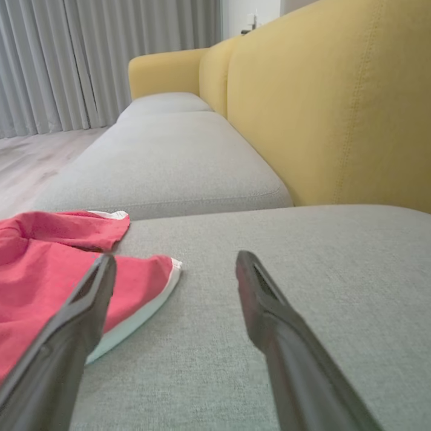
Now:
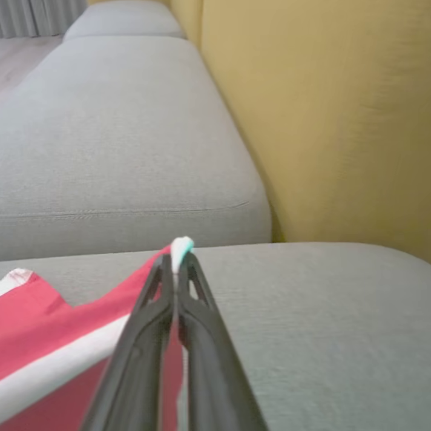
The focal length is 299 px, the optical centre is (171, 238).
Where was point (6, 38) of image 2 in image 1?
[64, 131]
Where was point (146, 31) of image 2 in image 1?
[182, 109]
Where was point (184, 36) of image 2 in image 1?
[213, 110]
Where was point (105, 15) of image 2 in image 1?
[148, 103]
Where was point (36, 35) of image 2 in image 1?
[88, 127]
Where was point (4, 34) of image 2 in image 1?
[63, 128]
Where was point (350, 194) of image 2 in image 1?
[352, 174]
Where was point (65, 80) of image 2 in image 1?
[126, 138]
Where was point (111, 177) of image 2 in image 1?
[170, 181]
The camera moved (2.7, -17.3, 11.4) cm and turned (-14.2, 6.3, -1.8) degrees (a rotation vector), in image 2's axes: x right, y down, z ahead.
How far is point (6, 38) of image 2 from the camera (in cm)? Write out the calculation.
Match in image 1: (64, 131)
Lens distortion: too large to triangulate
Estimated depth ≈ 272.8 cm
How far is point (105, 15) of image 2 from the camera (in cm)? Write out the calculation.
Match in image 1: (148, 103)
Lens distortion: too large to triangulate
Estimated depth ≈ 152.1 cm
